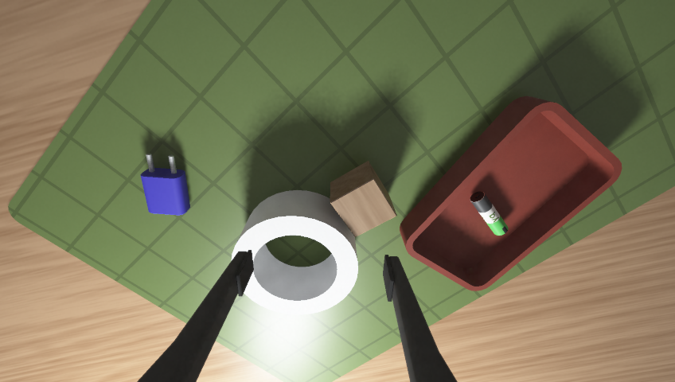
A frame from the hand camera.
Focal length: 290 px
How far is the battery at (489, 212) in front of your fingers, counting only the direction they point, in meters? 0.121m.
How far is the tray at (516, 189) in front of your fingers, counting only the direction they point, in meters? 0.135m.
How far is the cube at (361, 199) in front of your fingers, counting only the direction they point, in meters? 0.091m.
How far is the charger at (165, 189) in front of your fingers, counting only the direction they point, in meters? 0.107m.
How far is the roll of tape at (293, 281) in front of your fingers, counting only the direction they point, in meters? 0.113m.
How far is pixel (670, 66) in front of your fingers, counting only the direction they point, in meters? 0.136m.
